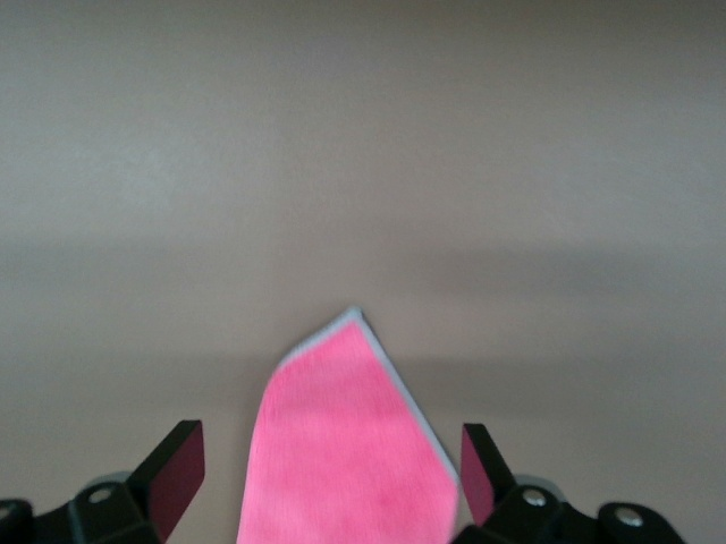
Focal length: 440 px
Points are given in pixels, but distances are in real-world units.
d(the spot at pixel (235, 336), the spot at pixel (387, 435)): 0.115 m
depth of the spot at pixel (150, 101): 0.257 m
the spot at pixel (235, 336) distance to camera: 0.275 m
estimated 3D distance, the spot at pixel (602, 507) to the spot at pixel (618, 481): 0.230 m
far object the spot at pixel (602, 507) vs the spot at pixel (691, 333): The spot at pixel (691, 333)
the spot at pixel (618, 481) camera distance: 0.283 m
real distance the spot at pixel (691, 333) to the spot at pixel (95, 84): 0.391 m
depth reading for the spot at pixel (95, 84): 0.256 m
